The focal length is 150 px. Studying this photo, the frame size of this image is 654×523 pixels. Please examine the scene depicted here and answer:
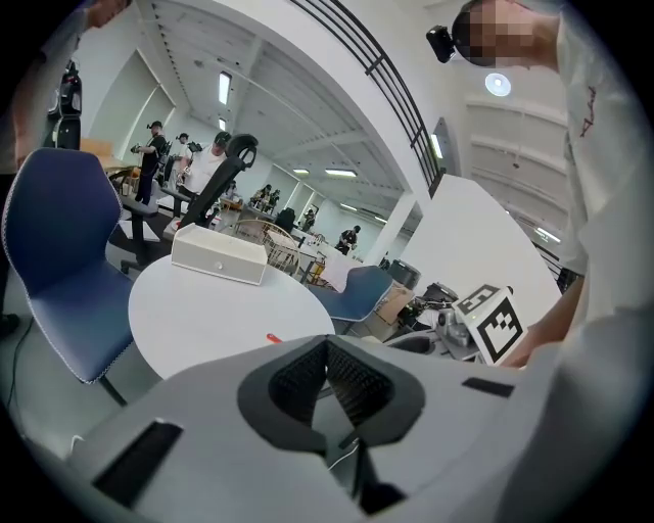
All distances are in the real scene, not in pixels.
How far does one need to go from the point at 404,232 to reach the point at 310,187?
3753mm

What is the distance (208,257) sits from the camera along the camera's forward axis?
0.325 meters

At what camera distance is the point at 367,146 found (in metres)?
2.430

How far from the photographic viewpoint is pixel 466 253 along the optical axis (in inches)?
100.45

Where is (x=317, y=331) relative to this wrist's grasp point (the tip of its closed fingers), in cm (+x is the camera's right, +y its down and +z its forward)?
(-3.0, 12.4, 26.0)

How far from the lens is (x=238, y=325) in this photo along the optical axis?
26.6 centimetres

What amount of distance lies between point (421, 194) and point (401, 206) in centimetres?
58.7

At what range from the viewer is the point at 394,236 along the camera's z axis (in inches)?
117.79

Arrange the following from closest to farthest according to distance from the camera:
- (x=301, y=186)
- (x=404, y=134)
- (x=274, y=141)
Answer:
1. (x=404, y=134)
2. (x=274, y=141)
3. (x=301, y=186)

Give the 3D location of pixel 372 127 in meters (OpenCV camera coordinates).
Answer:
(0.589, -1.715, 1.551)

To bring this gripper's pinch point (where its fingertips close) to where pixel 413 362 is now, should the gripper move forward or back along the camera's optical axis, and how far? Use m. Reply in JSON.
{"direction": "back", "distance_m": 0.043}

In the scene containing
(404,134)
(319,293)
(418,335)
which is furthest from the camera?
(404,134)

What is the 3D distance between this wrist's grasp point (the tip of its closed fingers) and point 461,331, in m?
0.161

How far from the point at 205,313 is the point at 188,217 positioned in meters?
0.618

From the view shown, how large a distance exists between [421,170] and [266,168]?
4.829 metres

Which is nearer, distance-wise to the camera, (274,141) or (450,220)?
(450,220)

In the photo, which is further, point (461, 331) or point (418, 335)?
point (418, 335)

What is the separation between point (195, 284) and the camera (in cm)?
28.8

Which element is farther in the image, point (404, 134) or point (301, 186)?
point (301, 186)

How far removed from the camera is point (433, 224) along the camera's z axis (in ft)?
10.142

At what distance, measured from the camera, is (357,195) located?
16.015ft

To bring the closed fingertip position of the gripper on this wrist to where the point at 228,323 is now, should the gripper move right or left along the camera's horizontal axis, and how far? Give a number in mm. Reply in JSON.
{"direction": "left", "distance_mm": 196}

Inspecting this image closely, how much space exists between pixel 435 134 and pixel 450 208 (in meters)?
2.656

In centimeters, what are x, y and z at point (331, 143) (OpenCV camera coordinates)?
(10.6, -230.2, 257.1)

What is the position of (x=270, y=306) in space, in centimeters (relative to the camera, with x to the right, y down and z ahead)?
(-14.1, 11.5, 36.7)

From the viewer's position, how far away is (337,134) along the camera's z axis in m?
2.439
